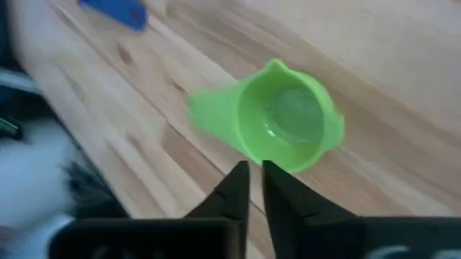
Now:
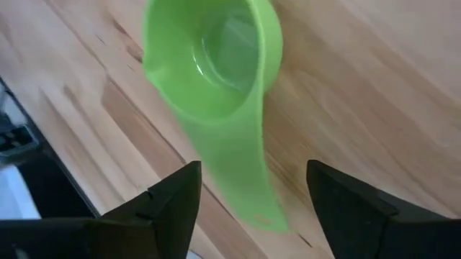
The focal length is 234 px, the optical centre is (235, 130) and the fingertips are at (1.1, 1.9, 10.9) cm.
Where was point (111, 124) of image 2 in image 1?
[169, 161]
